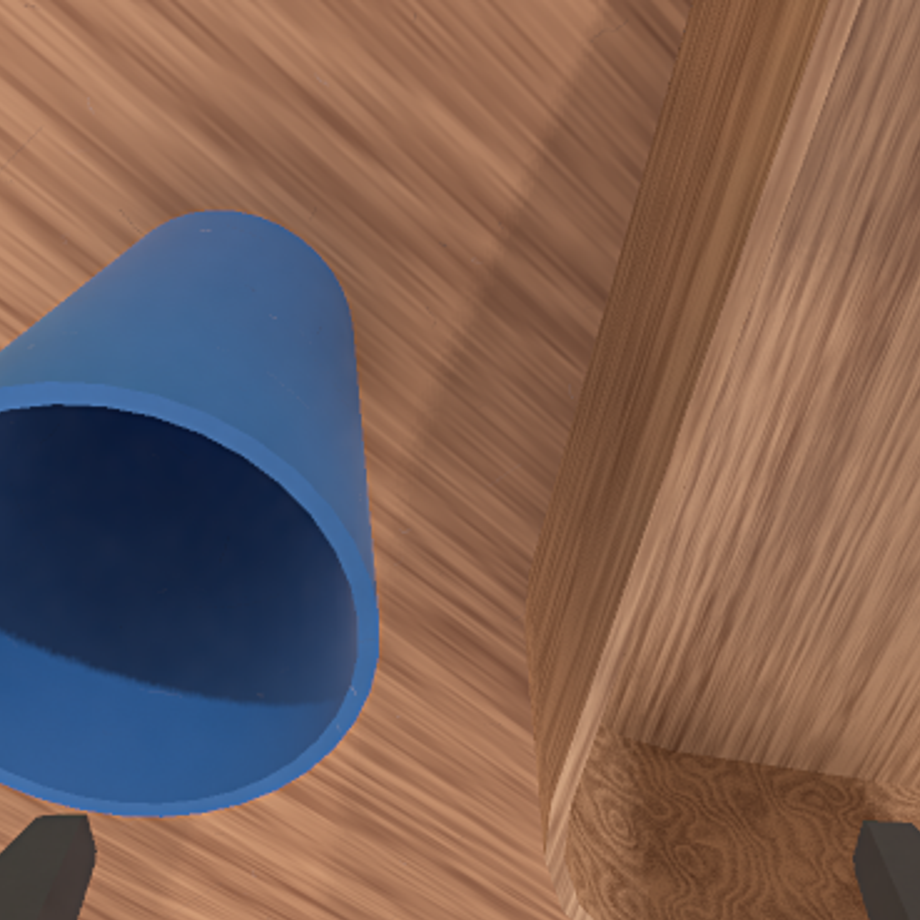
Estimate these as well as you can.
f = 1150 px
Check whether the end effector's approach axis comes within 35 mm of the spot at (x=559, y=188). Yes or no?
Answer: No
Looking at the gripper, is the cup off to its left or its right?
Answer: Left
How far should I advance the hand so its fingertips are level with the cup, in mm? Roughly is fine.
Answer: 87 mm
